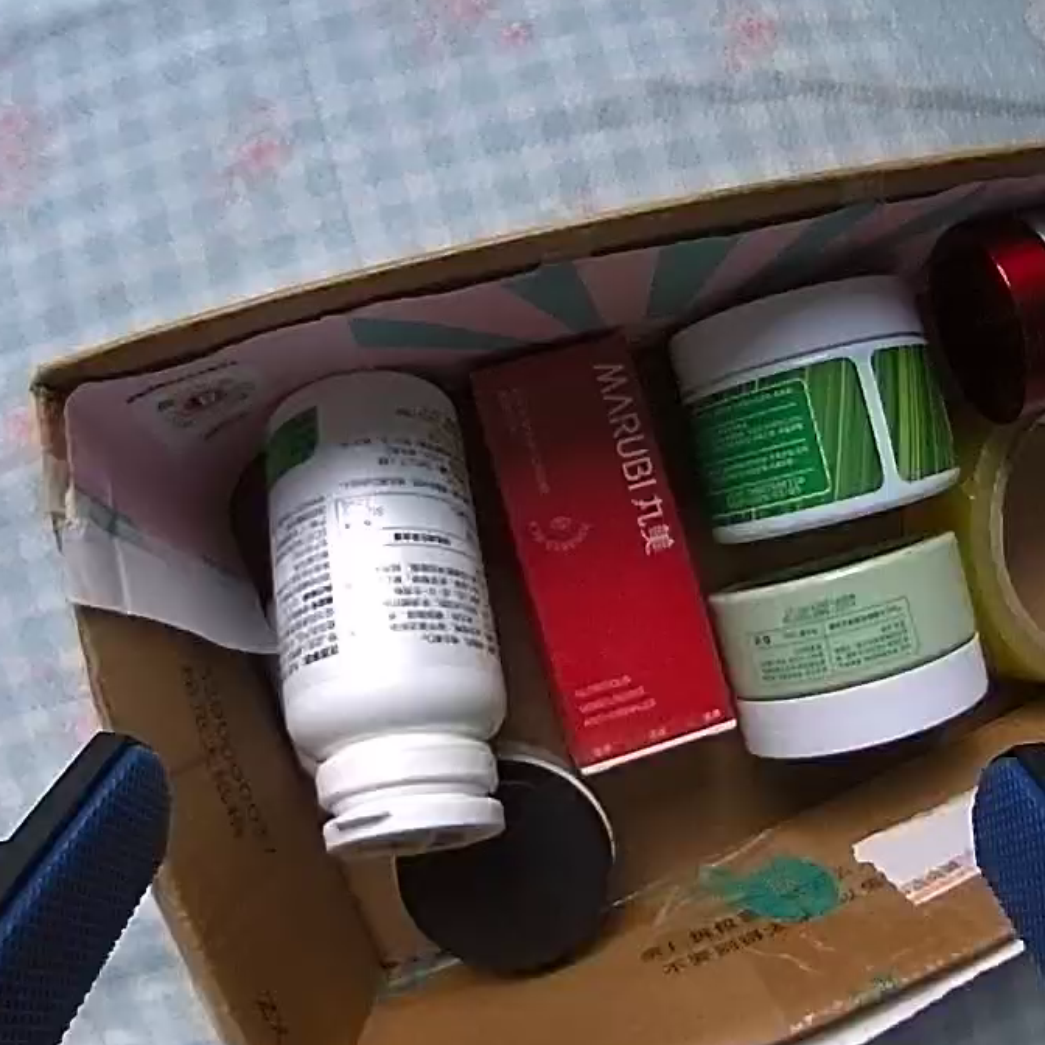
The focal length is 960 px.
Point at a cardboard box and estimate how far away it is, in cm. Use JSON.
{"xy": [888, 924], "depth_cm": 19.1}
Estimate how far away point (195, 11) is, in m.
0.272
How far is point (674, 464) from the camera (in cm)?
25.3
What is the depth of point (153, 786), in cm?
11.1
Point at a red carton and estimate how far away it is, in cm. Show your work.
Position in the image: (608, 551)
Endpoints: (519, 574), (684, 529)
Size in pixels = √((684 − 519)² + (574 − 529)²) = 171 px
Physical size ≈ 4.2 cm
Depth = focal length × physical size / size in pixels = 960 × 4.2 / 171 = 23.6 cm
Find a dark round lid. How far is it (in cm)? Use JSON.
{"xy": [523, 893], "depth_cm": 21.2}
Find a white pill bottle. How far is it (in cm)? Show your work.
Position in the image: (383, 597)
Endpoints: (276, 631), (490, 597)
Size in pixels = √((490 − 276)² + (631 − 597)²) = 217 px
Physical size ≈ 4.7 cm
Depth = focal length × physical size / size in pixels = 960 × 4.7 / 217 = 20.8 cm
